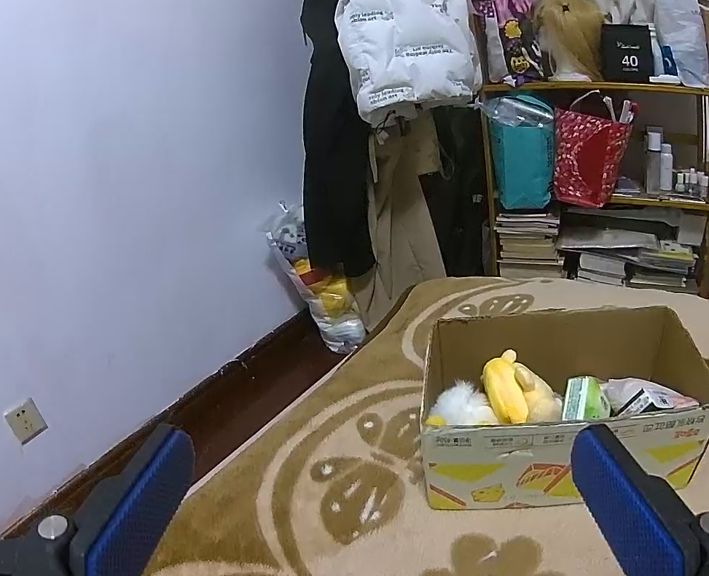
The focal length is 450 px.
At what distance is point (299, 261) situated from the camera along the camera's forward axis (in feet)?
4.256

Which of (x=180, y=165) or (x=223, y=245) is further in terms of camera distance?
(x=223, y=245)

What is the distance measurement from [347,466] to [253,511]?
0.342 feet

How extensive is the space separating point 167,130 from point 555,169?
103.0 centimetres

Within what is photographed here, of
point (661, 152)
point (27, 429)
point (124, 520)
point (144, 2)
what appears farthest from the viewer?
point (661, 152)

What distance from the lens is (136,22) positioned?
904mm

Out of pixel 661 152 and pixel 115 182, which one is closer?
pixel 115 182

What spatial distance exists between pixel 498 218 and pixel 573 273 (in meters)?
0.294

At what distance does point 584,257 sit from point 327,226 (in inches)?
29.67

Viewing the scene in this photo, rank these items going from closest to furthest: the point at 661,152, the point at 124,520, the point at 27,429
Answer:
the point at 124,520, the point at 27,429, the point at 661,152

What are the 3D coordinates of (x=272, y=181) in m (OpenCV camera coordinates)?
(-0.253, -0.326, 1.349)

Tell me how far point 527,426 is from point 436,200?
1.107 meters

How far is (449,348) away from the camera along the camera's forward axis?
43.1 cm

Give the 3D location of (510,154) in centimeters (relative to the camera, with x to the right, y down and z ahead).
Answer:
(41.7, -36.3, 113.1)

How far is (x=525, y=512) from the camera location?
12.82 inches

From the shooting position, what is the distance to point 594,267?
1.199 m

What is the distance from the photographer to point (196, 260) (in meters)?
1.175

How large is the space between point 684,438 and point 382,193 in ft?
3.528

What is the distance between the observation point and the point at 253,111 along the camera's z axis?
124.7cm

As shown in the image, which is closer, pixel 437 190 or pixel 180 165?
pixel 180 165

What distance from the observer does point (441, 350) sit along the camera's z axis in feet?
1.422

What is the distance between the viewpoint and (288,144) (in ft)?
4.498

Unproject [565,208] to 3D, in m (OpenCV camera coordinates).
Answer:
(0.614, -0.236, 1.205)
